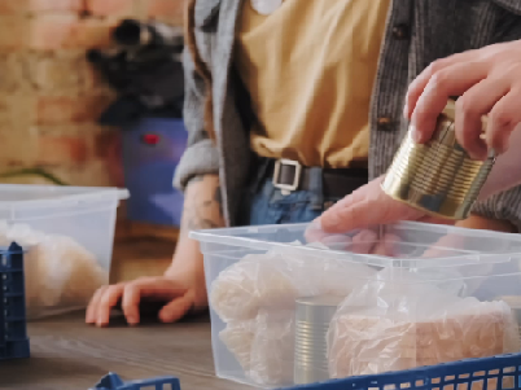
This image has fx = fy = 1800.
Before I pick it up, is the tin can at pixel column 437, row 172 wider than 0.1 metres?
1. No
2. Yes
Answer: 1. No
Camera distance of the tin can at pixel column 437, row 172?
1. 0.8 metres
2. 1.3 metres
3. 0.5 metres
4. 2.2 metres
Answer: 2. 1.3 metres
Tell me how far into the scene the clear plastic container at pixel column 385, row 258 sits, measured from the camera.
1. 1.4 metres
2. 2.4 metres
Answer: 1. 1.4 metres
